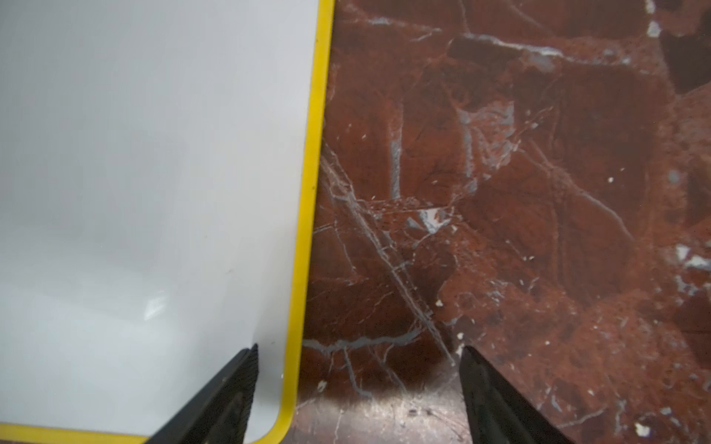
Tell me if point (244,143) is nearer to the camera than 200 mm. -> yep
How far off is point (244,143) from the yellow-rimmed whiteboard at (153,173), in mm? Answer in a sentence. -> A straight line from the yellow-rimmed whiteboard at (153,173) to point (244,143) would be 37 mm long.
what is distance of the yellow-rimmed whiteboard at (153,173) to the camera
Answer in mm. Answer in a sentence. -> The yellow-rimmed whiteboard at (153,173) appears at a camera distance of 98 mm.
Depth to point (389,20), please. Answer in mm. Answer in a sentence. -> The camera sees point (389,20) at a depth of 102 mm.
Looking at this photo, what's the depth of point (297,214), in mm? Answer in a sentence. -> The distance from the camera to point (297,214) is 99 mm.
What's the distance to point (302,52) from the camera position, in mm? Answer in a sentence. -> The picture puts point (302,52) at a depth of 99 mm.
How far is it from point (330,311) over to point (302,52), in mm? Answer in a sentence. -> Point (330,311) and point (302,52) are 98 mm apart.
